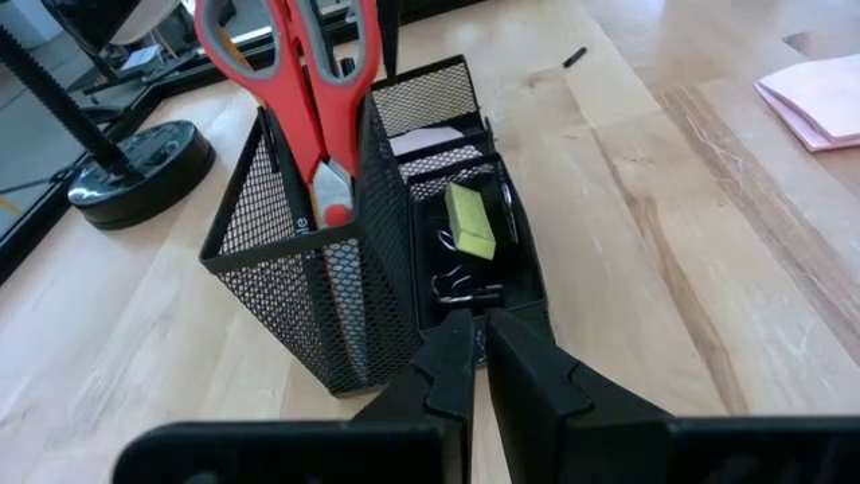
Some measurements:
Where is the orange pencil left-right relative to the gripper fingers, and how far (cm)? Roughly is fine.

10 centimetres to the left

the depth at the yellow-green eraser (cm)? Roughly is fine.

21 centimetres

How far ahead of your fingertips is the orange pencil, counting only the way the gripper faces (cm)? Roughly is fine.

10 centimetres

vertical gripper-frame offset to the orange pencil (cm)? Roughly is fine.

8 centimetres up

